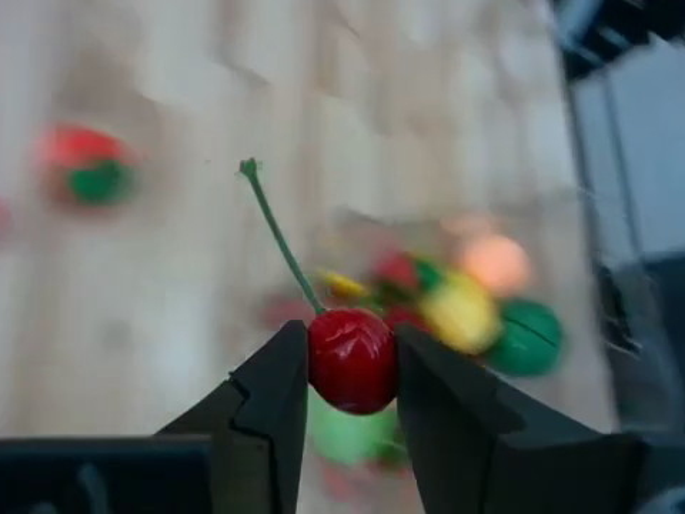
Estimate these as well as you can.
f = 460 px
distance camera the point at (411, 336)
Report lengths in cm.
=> 9.8
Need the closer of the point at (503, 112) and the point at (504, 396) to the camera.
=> point at (504, 396)
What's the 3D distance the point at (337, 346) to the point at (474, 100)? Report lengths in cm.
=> 43.8
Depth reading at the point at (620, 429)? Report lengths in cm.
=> 46.0
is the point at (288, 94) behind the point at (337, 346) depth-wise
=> yes
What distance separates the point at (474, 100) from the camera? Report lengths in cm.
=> 47.4
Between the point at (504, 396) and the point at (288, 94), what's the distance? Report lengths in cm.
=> 32.9
